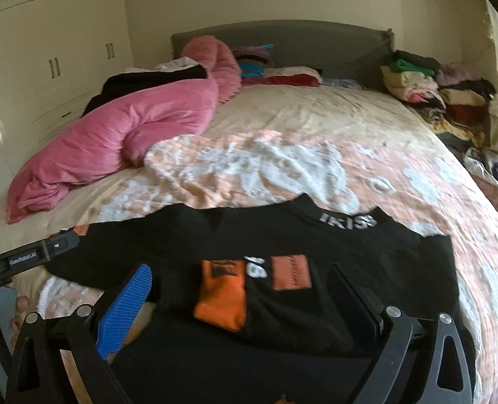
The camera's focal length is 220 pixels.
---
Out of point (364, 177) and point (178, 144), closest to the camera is point (364, 177).
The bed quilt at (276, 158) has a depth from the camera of 48.1 centimetres.
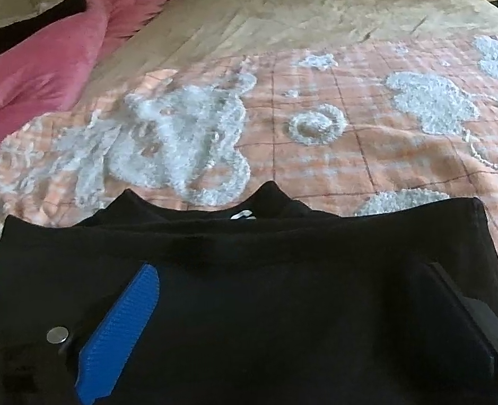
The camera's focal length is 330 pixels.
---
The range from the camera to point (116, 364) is 8.0 centimetres.
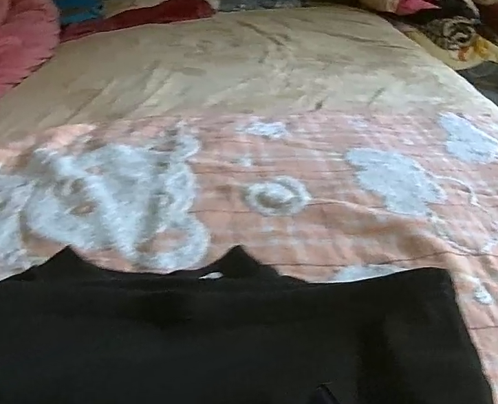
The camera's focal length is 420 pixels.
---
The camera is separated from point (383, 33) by 111.3 centimetres.
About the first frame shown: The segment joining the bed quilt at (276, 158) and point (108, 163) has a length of 44.5 centimetres.
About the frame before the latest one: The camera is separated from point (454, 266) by 15.5 centimetres.
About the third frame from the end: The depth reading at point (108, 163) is 49.9 centimetres.
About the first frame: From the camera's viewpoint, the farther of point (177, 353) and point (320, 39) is point (320, 39).
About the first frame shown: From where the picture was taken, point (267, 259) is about 25.8 centimetres away.
